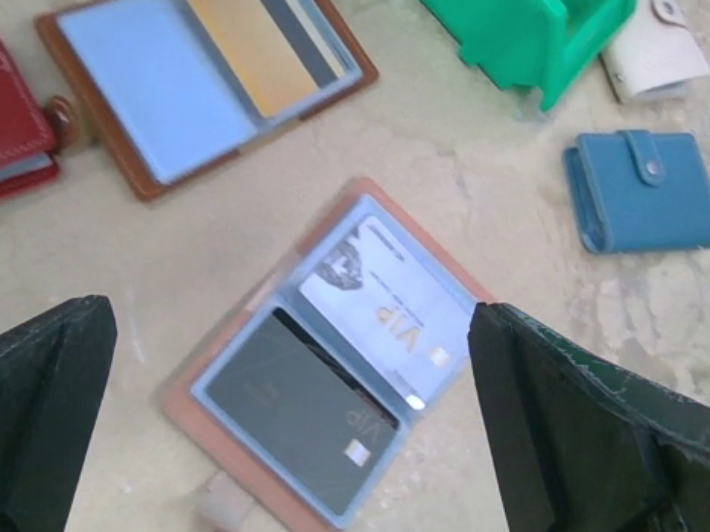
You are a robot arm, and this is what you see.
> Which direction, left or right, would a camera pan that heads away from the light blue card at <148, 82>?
right
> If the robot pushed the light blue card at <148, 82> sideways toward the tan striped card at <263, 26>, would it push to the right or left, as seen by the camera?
right
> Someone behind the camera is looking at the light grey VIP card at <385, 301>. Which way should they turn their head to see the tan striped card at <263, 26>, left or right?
left
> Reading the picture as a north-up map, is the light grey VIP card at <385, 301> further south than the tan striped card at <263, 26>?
yes
